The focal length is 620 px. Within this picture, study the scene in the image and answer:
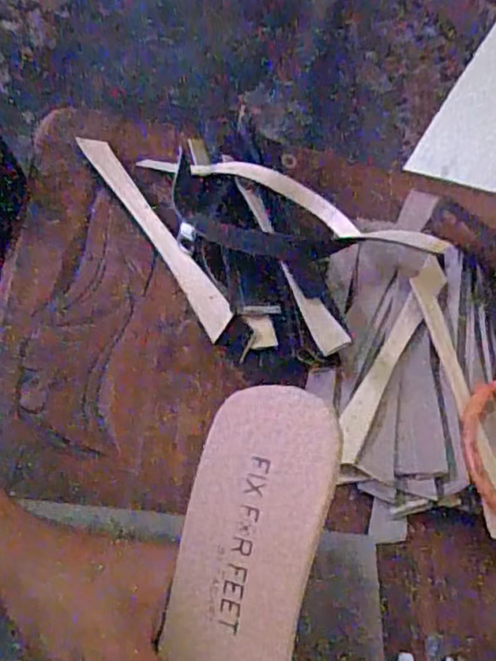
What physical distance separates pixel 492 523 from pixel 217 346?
0.196 meters

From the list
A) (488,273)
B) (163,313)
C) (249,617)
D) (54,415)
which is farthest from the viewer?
(488,273)

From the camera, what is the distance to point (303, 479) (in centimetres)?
22.5

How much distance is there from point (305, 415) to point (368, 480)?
160 millimetres

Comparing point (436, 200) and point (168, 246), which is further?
point (436, 200)

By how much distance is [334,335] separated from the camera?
378 millimetres

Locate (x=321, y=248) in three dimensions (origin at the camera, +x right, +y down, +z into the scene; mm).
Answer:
(47, -52, 414)

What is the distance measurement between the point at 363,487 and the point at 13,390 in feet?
0.721

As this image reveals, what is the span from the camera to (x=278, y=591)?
0.222 meters

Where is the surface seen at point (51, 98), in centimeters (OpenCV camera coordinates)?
(-14.9, -17.4, 47.3)

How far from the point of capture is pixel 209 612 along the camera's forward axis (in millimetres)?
227

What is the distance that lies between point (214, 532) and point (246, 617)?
0.033 meters

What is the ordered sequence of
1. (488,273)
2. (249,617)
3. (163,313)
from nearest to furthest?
(249,617) < (163,313) < (488,273)

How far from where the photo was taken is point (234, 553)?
0.746ft

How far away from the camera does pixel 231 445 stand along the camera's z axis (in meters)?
0.239

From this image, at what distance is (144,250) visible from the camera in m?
0.428

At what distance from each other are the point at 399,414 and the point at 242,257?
5.60 inches

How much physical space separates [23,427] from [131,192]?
18.6 centimetres

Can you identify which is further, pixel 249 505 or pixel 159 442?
pixel 159 442

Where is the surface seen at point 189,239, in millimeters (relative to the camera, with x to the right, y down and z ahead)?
(-40, -59, 415)

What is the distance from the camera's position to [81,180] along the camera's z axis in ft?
1.467

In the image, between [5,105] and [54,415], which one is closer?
[54,415]

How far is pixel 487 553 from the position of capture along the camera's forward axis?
1.192 feet
